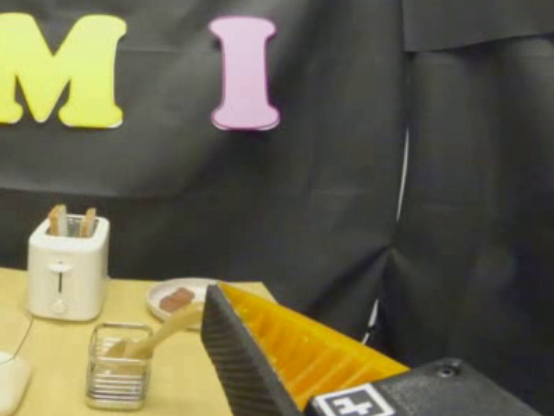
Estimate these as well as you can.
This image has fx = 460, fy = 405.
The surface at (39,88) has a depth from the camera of 87.0 cm.
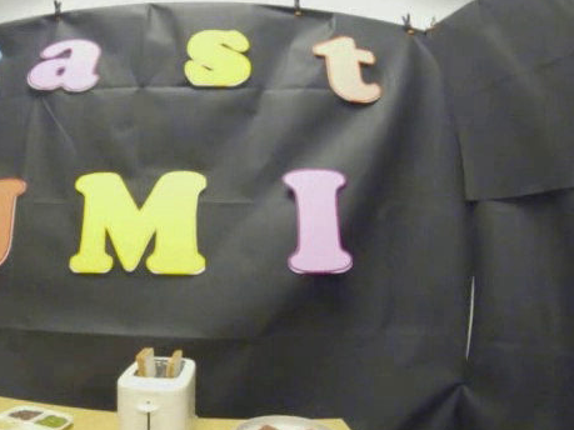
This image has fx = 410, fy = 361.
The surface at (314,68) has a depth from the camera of 117.7 cm.
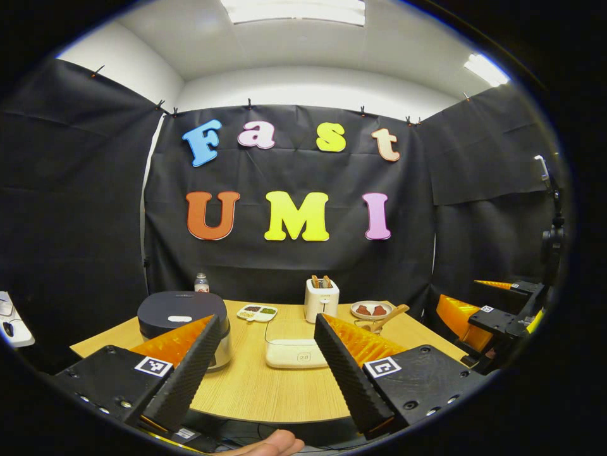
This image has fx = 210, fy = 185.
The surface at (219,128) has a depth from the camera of 106.1 cm.
